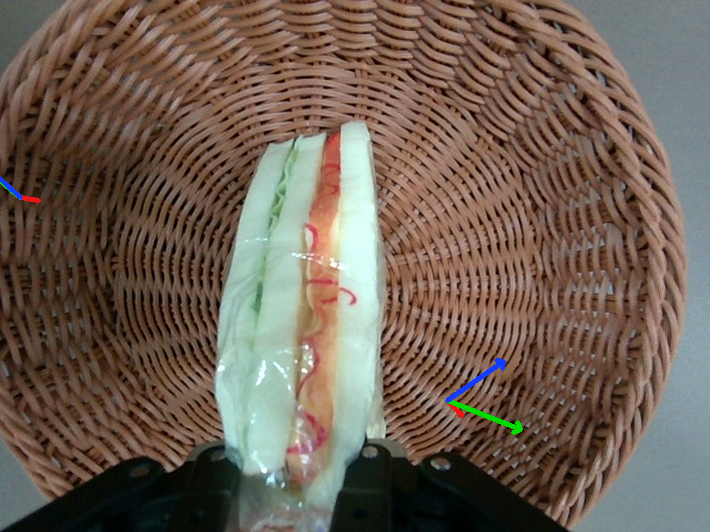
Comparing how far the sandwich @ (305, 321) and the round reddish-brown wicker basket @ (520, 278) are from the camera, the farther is the round reddish-brown wicker basket.
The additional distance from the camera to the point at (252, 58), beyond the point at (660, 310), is 2.8 cm.
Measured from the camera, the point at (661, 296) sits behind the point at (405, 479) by 5.5 cm.
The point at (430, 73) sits 19.4 cm from the camera.
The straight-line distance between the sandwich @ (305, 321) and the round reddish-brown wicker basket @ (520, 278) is 12.6 cm.
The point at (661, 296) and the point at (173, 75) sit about 22.2 cm from each other.
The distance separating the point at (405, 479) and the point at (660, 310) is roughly 12.6 cm.
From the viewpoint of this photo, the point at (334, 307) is 13.5 cm away.
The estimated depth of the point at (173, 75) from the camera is 18.8 cm.
